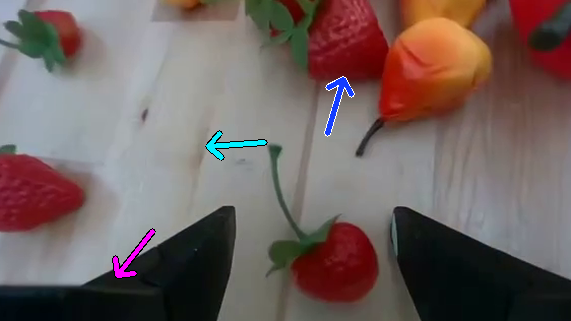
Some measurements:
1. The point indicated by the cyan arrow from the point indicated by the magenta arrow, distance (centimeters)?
Approx. 7.8 cm
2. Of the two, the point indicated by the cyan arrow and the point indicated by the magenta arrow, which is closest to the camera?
The point indicated by the magenta arrow
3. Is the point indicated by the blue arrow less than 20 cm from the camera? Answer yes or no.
Yes
